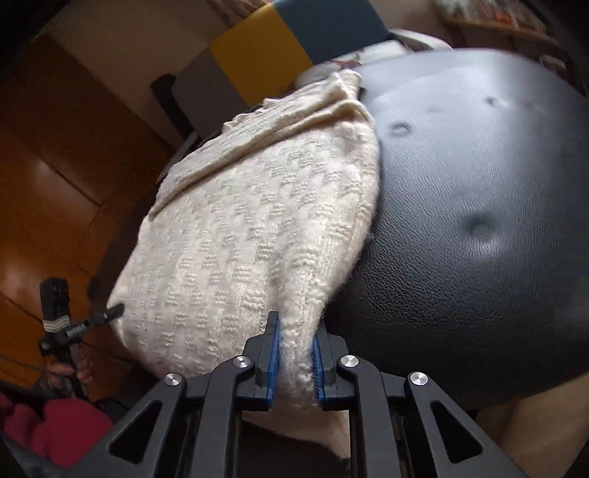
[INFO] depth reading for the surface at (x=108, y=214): 41.5 inches
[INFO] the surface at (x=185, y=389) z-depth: 2.5 inches
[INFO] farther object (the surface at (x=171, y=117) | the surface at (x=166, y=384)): The surface at (x=171, y=117)
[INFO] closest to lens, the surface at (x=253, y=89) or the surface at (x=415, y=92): The surface at (x=415, y=92)
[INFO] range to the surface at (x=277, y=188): 8.0 inches
